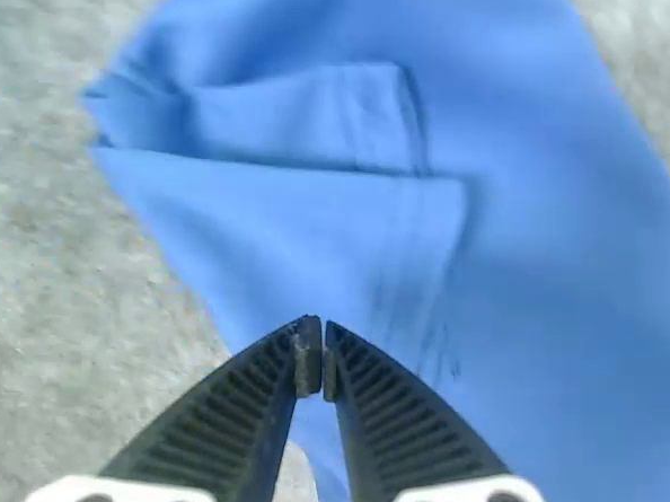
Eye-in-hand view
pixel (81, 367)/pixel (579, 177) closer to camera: pixel (579, 177)
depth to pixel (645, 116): 15 cm
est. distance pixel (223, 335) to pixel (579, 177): 12 cm
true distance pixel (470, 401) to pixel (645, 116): 11 cm
